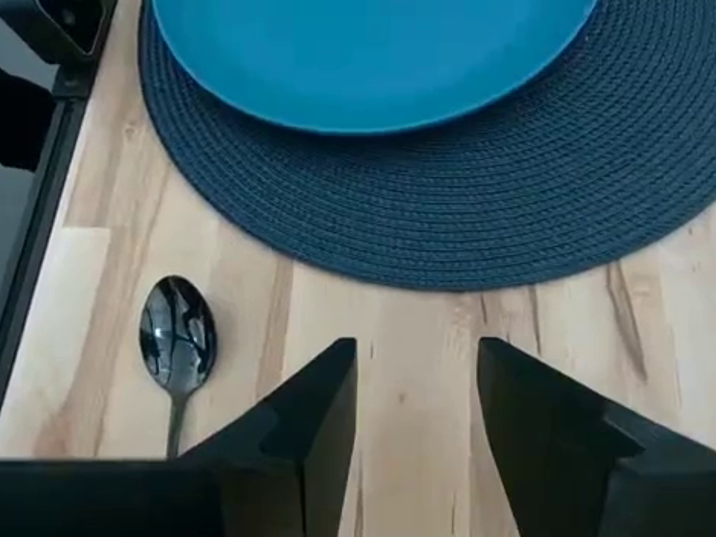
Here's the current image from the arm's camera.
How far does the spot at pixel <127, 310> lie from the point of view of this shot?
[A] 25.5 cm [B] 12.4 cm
A
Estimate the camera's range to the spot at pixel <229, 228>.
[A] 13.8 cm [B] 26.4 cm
B
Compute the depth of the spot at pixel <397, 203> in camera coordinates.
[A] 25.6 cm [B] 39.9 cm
A
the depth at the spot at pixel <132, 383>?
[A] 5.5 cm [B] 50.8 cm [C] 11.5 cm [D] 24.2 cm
D
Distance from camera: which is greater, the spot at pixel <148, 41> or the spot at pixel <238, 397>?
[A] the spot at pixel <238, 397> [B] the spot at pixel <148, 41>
B
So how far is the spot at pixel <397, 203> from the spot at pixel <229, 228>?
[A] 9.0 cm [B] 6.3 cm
A
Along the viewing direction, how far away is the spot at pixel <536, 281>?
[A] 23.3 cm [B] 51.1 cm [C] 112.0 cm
A
